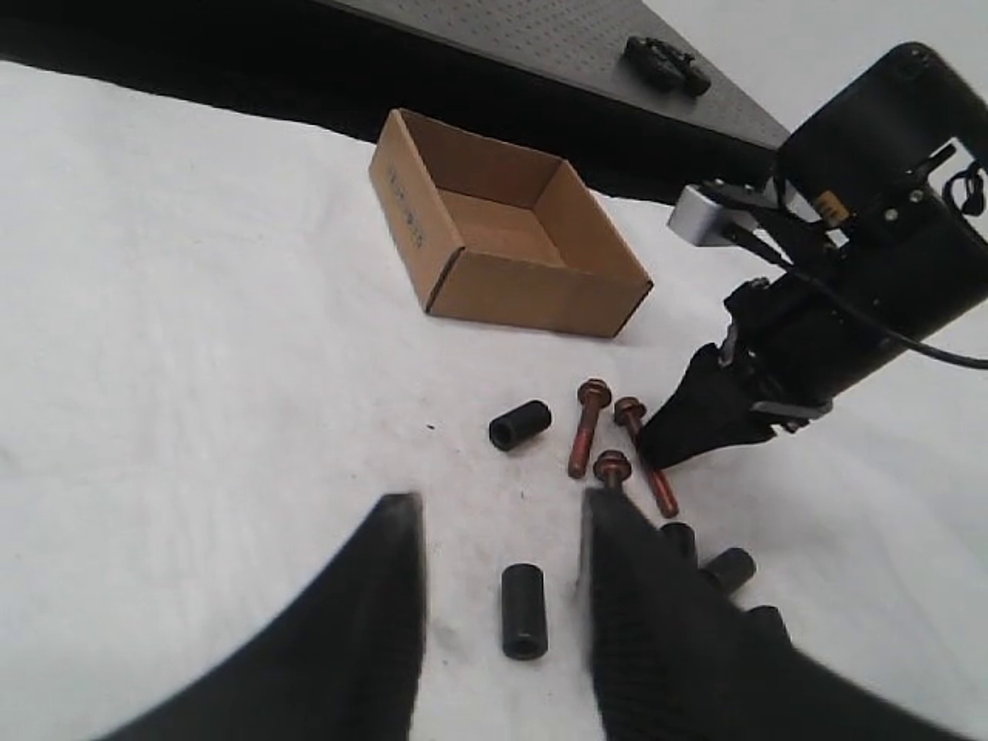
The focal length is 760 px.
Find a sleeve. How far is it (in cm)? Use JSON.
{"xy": [524, 610], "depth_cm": 30.2}
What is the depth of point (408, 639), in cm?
10.2
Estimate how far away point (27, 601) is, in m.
0.235
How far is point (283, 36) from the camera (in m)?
0.582
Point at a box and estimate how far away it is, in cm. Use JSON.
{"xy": [525, 295], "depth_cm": 45.3}
